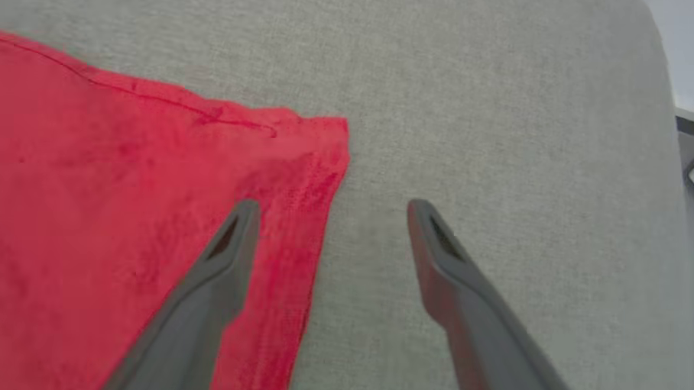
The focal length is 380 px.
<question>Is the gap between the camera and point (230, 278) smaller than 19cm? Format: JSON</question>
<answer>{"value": true}</answer>
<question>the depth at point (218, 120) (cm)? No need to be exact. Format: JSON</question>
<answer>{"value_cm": 18}</answer>
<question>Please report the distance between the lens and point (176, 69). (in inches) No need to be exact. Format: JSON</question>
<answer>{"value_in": 7}</answer>
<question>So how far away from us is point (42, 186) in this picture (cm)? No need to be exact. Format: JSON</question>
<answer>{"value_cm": 15}</answer>
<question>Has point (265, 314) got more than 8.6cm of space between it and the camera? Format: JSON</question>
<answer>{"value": true}</answer>
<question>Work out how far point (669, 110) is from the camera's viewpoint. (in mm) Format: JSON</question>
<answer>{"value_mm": 282}</answer>
